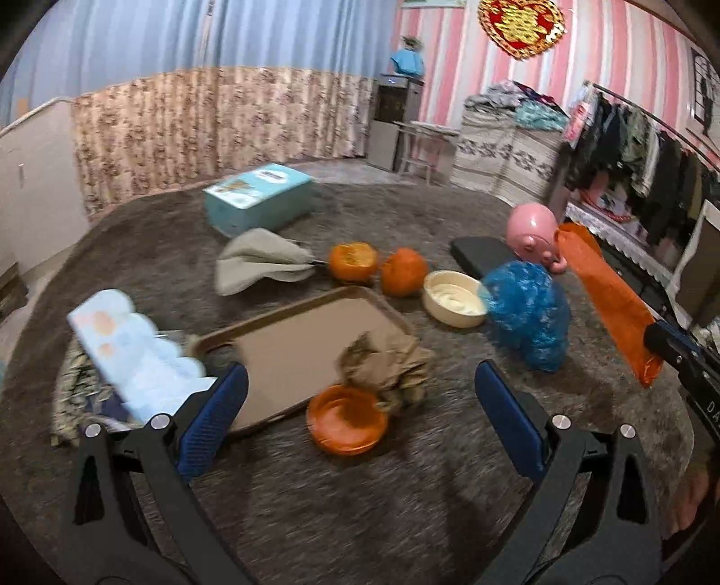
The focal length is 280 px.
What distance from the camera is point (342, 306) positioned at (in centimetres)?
21.8

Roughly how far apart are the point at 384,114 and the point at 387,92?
247 mm

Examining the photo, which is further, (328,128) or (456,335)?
(328,128)

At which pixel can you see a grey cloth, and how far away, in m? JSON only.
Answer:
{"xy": [257, 266], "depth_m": 0.212}

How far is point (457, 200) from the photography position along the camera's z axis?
16.80 inches

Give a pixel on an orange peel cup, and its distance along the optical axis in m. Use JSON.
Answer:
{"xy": [347, 419], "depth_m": 0.137}

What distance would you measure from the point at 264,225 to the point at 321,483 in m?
0.24

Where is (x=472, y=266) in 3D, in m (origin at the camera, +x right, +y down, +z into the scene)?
(0.116, -0.021, 0.270)

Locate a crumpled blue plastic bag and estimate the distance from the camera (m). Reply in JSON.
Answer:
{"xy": [527, 315], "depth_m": 0.167}

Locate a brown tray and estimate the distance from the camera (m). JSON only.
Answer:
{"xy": [297, 342], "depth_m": 0.184}

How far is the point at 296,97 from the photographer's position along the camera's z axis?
6.625 feet

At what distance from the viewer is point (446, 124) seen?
90.33 inches

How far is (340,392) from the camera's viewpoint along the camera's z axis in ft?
0.47

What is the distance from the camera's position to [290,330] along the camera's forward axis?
7.51 inches

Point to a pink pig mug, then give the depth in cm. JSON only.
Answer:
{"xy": [533, 236], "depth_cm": 28.0}

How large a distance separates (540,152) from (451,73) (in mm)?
1299

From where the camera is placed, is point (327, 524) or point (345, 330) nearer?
point (327, 524)

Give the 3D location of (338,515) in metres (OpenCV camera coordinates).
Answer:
(-0.010, 0.109, 0.100)

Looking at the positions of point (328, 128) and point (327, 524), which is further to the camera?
point (328, 128)

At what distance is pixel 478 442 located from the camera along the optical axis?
0.14 m

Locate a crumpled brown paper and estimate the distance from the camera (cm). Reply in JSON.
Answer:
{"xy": [387, 365], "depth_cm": 13.5}

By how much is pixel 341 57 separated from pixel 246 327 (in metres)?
2.83

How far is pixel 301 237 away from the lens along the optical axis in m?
0.29
